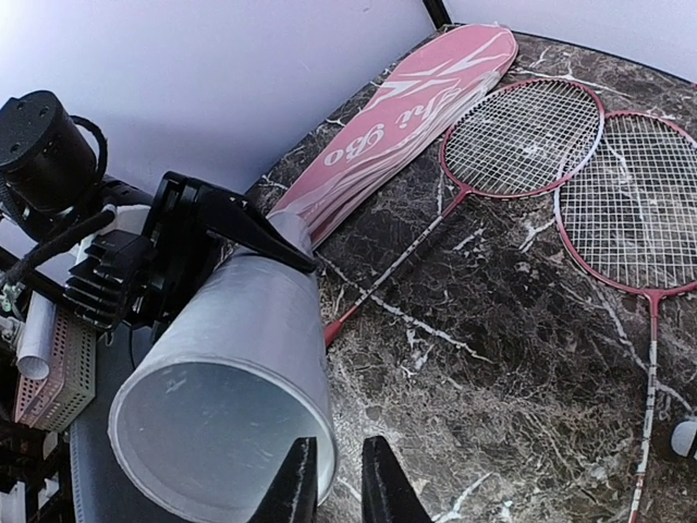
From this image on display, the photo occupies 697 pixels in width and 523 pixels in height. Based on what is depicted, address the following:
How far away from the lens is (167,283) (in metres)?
0.207

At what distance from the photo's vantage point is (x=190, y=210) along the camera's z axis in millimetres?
196

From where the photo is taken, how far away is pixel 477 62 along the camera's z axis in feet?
1.680

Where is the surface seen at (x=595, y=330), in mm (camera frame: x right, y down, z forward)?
(220, 58, 265)

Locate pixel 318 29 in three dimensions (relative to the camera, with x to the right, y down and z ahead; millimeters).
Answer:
(-38, -443, 618)

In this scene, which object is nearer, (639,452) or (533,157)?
(639,452)

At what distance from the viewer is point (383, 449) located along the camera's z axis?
82 mm

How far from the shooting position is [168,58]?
0.523 meters

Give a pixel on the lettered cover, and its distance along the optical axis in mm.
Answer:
(403, 120), 541 mm

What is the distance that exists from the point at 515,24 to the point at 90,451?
113.5cm

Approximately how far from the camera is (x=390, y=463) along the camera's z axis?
0.249 ft

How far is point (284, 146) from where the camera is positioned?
2.361 ft

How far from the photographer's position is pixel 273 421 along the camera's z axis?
11.4 centimetres

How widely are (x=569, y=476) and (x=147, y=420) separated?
290mm

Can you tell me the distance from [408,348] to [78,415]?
71.9 cm

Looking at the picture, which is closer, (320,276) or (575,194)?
(575,194)

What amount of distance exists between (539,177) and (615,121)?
0.457 ft

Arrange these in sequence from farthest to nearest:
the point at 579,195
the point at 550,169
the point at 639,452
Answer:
1. the point at 550,169
2. the point at 579,195
3. the point at 639,452
